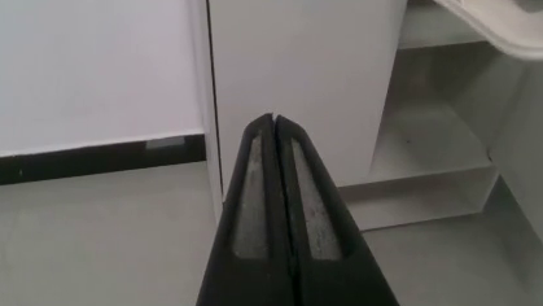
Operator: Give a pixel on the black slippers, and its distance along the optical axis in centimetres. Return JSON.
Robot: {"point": null, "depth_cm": null}
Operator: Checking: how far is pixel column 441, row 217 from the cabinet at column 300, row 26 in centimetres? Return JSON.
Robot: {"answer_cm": 55.3}
